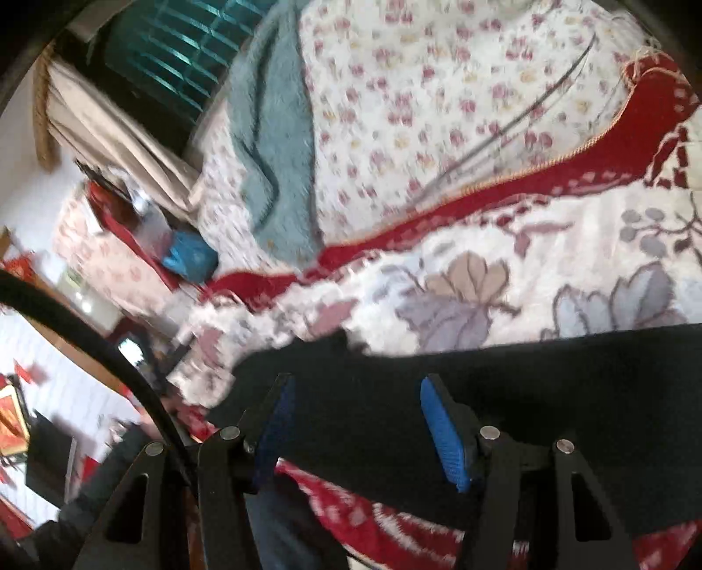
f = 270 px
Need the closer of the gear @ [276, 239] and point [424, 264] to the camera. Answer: not in this picture
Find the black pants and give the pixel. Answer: [504, 394]
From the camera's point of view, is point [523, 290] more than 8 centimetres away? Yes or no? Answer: yes
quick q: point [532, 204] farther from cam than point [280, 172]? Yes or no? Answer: no
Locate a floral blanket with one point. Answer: [461, 280]
